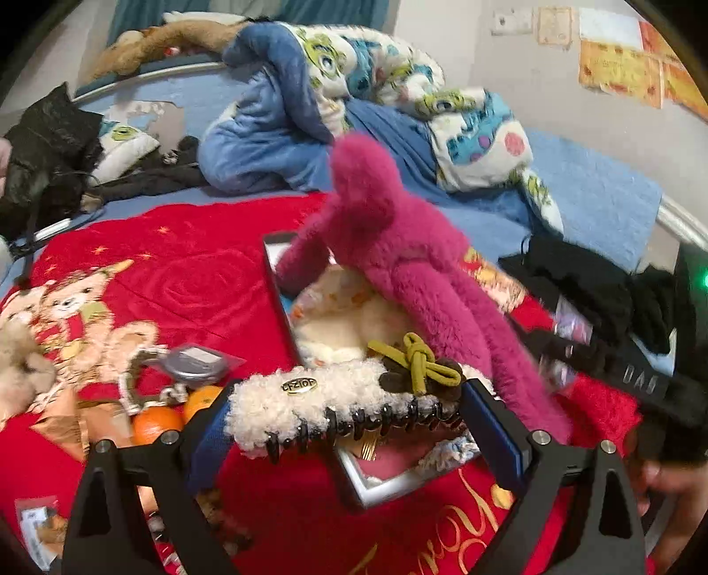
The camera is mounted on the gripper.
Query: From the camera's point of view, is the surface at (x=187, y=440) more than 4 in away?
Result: No.
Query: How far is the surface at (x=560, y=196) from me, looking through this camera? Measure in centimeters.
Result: 72.0 cm.
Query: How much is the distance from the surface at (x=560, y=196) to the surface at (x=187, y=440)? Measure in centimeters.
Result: 112.5 cm.
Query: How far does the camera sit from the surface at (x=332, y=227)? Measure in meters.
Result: 0.150 m.
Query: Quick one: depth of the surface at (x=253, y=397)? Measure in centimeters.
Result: 9.8 cm.
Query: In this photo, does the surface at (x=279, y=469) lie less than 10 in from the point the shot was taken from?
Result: Yes.
